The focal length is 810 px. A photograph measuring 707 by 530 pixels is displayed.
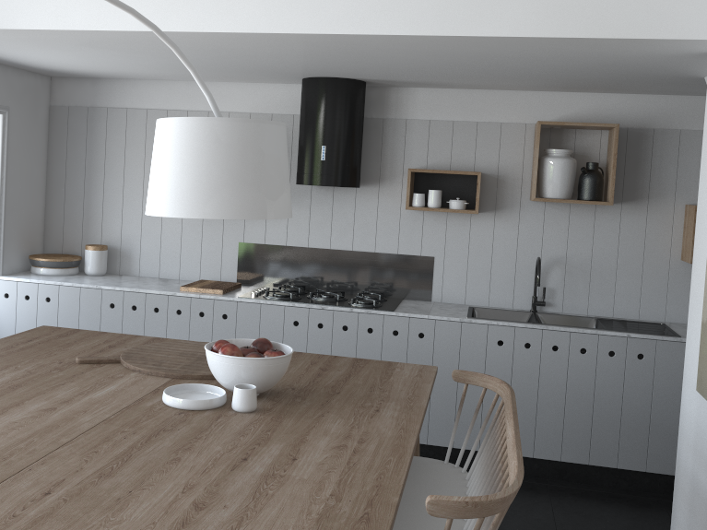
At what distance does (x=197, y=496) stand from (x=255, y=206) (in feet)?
2.65

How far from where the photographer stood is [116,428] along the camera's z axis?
242 cm

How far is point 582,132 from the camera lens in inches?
204

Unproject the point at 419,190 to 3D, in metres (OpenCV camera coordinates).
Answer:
(0.43, -0.49, 5.37)

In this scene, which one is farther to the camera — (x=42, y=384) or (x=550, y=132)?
(x=550, y=132)

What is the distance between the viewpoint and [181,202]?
2.29 metres

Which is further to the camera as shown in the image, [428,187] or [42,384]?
[428,187]

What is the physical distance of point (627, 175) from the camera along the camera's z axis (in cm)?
516

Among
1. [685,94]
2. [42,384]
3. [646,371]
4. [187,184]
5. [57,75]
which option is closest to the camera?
[187,184]

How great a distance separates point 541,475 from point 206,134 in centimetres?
338

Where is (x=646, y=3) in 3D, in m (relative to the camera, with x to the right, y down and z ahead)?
(1.16, -1.04, 3.27)

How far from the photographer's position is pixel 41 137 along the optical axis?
570 centimetres

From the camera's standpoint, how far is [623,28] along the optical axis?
10.8 feet

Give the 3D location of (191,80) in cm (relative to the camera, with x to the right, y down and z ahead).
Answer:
(-113, -128, 555)

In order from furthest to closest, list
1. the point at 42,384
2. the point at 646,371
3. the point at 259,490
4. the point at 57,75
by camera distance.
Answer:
the point at 57,75
the point at 646,371
the point at 42,384
the point at 259,490

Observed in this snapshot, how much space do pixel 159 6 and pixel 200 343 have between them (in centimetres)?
153

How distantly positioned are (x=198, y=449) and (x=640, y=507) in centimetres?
309

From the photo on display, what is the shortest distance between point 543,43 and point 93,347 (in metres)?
2.32

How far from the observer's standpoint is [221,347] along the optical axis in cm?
280

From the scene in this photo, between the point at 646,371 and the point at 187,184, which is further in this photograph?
the point at 646,371

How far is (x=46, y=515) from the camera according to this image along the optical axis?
179cm

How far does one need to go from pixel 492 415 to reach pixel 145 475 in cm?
311

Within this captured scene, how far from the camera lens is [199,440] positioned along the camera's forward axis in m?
2.37
